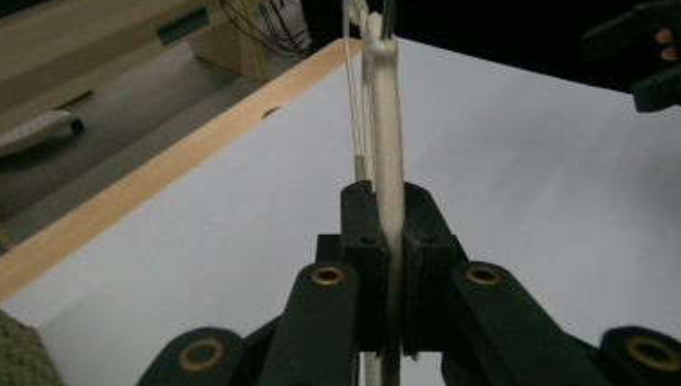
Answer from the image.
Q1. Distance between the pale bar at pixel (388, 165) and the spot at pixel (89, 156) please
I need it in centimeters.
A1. Roughly 180.8 centimeters

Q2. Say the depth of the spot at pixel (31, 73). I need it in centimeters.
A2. Roughly 116.7 centimeters

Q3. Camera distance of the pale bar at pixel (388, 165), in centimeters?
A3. Roughly 8.7 centimeters

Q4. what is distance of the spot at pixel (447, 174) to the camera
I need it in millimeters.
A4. Roughly 426 millimeters

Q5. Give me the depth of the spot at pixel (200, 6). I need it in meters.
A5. Roughly 1.455 meters

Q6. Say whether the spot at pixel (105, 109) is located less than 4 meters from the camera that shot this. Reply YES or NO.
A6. YES

